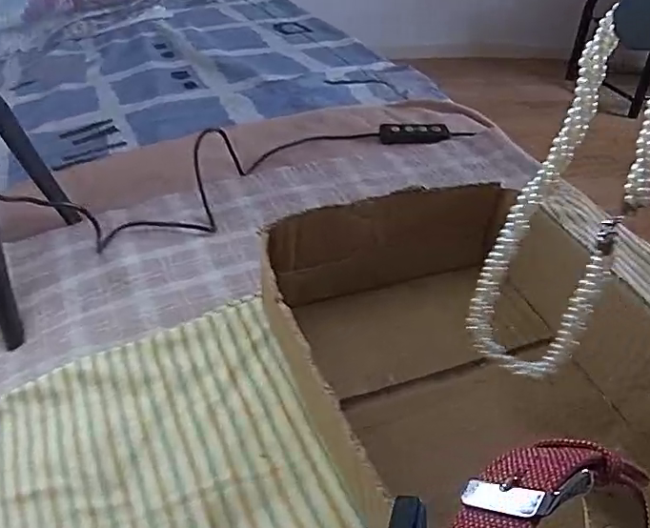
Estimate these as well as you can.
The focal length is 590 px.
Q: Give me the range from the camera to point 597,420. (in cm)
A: That's 28.2 centimeters.
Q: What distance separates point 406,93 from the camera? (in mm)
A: Close to 708 millimeters.
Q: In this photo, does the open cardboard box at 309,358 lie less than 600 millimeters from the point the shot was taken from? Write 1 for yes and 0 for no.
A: 1
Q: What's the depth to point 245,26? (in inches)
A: Around 39.0 inches.
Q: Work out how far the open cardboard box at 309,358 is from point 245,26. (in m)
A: Looks like 0.897 meters.
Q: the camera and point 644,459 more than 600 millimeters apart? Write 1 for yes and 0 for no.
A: 0
